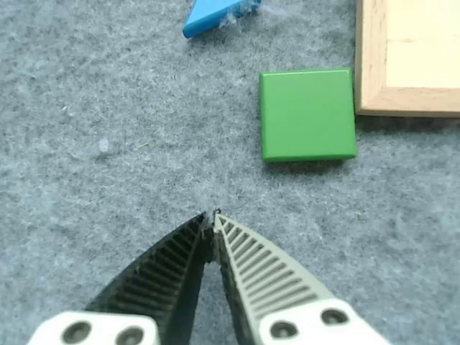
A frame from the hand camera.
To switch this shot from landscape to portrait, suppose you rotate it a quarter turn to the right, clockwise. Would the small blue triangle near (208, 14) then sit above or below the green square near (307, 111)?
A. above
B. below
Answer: A.
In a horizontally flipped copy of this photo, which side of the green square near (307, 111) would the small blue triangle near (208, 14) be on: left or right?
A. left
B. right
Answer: B.
